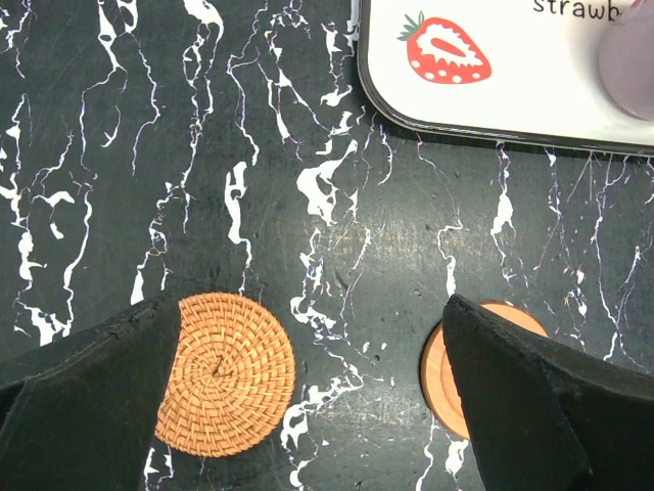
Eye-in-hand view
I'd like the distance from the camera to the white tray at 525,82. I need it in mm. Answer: Approximately 302 millimeters.
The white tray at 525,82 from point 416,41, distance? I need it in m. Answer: Approximately 0.080 meters.
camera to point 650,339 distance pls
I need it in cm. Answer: Approximately 30.3 centimeters.
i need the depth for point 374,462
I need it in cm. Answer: Approximately 27.7 centimeters.
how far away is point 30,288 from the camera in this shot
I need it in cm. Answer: Approximately 26.2 centimeters.
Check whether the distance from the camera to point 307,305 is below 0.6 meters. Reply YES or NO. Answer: YES.
